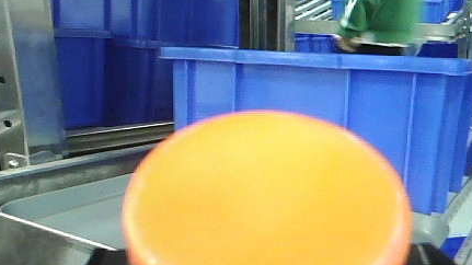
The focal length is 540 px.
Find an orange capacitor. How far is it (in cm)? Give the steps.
Position in the image: (267, 218)
Opposite edges: (129, 262), (405, 262)
Size in the image = 405 - 129 = 276 px
Actual size ≈ 4.1 cm
Distance from the camera = focal length · actual size / size in the image = 540 · 4.1 / 276 = 8.0 cm
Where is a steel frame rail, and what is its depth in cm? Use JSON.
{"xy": [4, 240], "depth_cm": 46.5}
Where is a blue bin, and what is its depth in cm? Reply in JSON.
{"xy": [333, 108], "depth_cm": 56.9}
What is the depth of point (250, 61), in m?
0.593
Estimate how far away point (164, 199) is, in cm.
8.5
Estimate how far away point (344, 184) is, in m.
0.087
